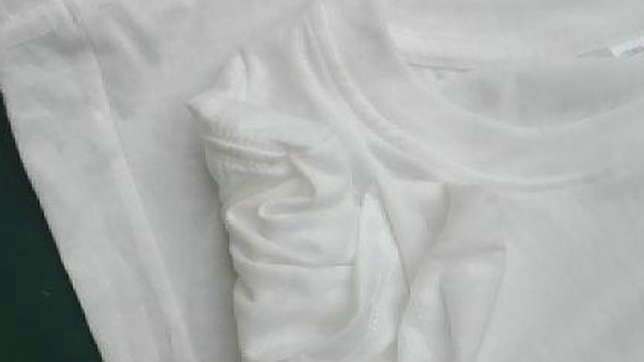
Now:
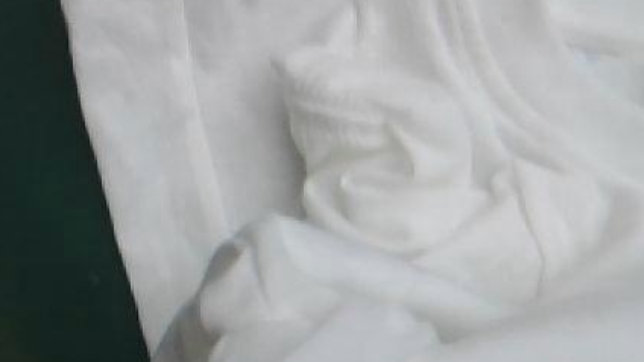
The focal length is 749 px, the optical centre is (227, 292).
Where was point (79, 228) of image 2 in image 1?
[30, 253]
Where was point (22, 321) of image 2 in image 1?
out of view
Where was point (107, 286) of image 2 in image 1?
[57, 299]
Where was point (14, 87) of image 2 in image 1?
out of view
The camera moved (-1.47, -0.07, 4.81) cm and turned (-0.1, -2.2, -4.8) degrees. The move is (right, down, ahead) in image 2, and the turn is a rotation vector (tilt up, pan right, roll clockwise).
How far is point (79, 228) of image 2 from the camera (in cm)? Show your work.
In image 1: (30, 253)
Lens distortion: small
With the camera's turn undone = (30, 253) rotated by (0.1, 2.2, 4.8) degrees = (64, 237)
Shift in x = 64 − 79 = -15 px
Pixels from centre = 64 − 227 = -163 px
Depth = (focal length × move right − pixels from centre × move ahead) ÷ shift = (749 × (-1.47) − (-163) × 4.81) ÷ (-15) = (-1101.03 − (-784.03)) ÷ (-15) = -317 ÷ (-15) = 21.1 cm
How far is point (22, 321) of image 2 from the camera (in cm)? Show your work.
In image 1: out of view, so can't triangulate
Depth ≈ 21.9 cm
